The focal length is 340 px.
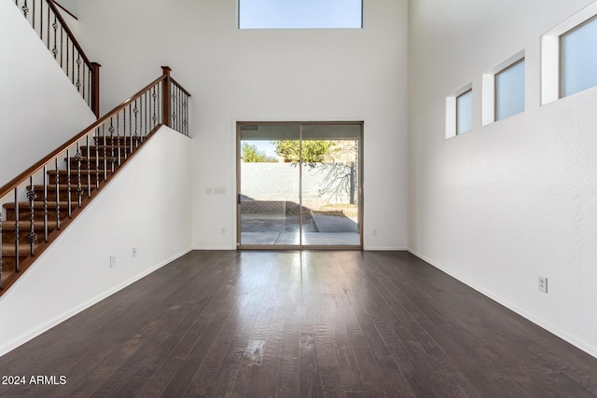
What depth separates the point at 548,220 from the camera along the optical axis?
2650 mm

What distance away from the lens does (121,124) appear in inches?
239

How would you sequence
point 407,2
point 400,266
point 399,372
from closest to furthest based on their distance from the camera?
1. point 399,372
2. point 400,266
3. point 407,2

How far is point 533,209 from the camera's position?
9.28 ft

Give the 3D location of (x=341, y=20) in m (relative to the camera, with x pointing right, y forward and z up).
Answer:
(0.79, 6.21, 3.24)

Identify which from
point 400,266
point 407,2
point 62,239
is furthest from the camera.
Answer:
point 407,2

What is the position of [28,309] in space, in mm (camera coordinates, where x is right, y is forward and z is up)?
(-1942, 2467, -798)

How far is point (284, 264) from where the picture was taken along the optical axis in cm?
500

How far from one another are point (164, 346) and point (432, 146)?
14.3 ft

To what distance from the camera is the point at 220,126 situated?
6.17m

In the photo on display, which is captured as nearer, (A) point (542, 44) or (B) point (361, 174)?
(A) point (542, 44)

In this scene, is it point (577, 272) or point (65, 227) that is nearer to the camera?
point (577, 272)

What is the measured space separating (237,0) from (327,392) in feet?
21.5

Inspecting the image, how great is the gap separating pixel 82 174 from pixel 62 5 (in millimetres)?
3955

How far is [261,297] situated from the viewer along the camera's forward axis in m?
3.43

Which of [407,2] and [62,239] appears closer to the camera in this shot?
[62,239]

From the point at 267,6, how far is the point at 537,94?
199 inches

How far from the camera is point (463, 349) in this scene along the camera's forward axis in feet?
7.52

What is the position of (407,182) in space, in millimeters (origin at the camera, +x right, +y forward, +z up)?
(1950, 6156, 301)

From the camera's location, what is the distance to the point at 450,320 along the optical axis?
2.84 m

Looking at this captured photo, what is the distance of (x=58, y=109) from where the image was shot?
184 inches

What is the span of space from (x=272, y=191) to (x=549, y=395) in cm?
495

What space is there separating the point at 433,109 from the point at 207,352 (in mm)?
4449
